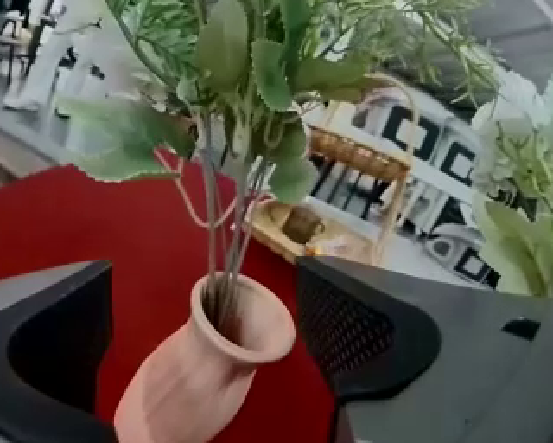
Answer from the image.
- Estimate the camera's range to the terracotta vase located at (199, 376). Give it in centimetres. Roughly is fine.
- 11 centimeters
- I want the one farther from the camera, point (47, 255) or point (201, 378).
- point (47, 255)
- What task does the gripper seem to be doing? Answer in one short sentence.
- It seems to be reaching for a vase with plant stems in it.
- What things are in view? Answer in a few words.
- Vase, leafy stems, wicker basket stand, red surface, white flowers, gripper jaws
- For this image, determine the depth of point (85, 210). Give it in centimetres. Roughly is fine.
- 29 centimeters
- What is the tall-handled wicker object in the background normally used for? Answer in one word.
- Storage
